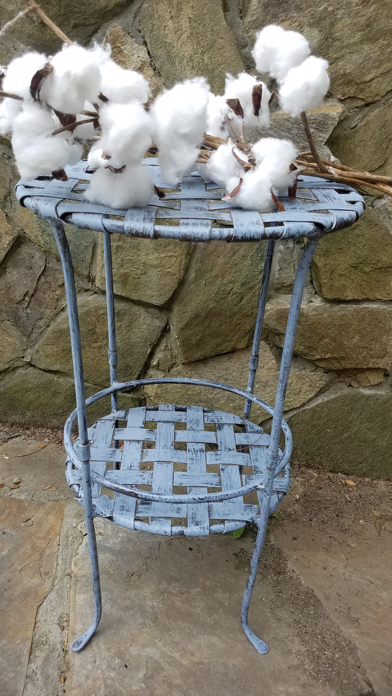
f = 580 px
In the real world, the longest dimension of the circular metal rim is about 251 mm.
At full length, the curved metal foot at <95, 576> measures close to 184 mm.
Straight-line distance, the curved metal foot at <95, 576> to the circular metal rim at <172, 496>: 143 mm.
